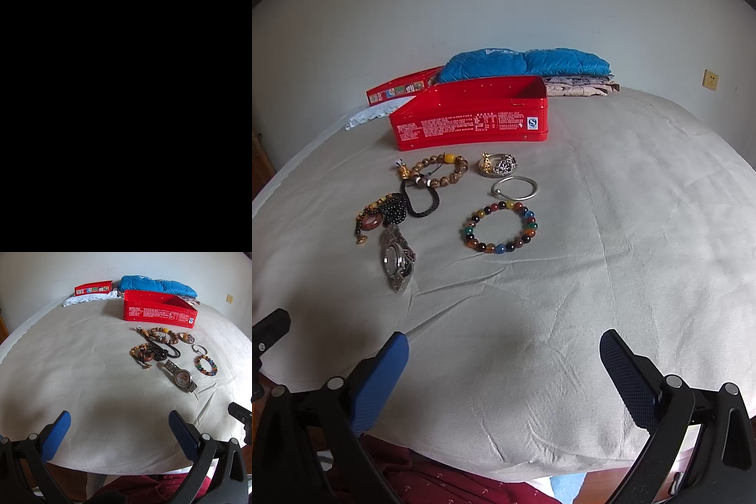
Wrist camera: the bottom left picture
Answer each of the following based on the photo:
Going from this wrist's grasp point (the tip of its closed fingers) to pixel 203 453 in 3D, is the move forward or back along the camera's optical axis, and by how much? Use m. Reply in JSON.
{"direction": "back", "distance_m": 0.082}

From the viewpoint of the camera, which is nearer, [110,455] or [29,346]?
[110,455]

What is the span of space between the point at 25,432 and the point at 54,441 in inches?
5.28

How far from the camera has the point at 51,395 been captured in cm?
17.5

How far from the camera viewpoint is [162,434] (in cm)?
14.4

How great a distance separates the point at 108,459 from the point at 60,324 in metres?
0.433

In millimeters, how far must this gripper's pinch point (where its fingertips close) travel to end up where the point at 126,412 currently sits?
37

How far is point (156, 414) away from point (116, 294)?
0.650 m

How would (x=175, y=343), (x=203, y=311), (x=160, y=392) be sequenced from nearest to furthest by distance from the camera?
(x=160, y=392), (x=175, y=343), (x=203, y=311)

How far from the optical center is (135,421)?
156 millimetres

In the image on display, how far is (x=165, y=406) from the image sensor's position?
0.170m

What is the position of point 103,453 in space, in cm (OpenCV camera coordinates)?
(-2.8, 9.6, 12.7)

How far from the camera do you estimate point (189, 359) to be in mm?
238

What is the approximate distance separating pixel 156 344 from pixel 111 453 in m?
0.231

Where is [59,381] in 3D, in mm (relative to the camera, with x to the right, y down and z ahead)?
(-122, 6, 196)

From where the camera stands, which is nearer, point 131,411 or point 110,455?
point 110,455

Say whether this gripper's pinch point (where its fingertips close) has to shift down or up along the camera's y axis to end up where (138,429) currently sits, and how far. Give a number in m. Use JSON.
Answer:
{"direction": "down", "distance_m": 0.032}

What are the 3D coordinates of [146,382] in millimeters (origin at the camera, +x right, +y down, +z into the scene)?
(34, 7, 198)

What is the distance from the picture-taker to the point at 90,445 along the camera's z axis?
5.21 inches

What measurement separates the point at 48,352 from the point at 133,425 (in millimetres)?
265

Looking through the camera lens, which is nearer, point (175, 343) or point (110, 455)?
point (110, 455)

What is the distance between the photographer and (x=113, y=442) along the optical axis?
0.137 meters

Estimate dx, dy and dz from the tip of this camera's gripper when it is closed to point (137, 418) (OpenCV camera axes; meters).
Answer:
(0.023, 0.020, 0.029)

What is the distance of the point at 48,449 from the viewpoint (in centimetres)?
5.7

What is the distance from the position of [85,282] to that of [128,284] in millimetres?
425

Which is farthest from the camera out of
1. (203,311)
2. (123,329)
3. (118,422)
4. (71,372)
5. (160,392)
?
(203,311)

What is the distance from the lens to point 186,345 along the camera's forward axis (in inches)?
10.68
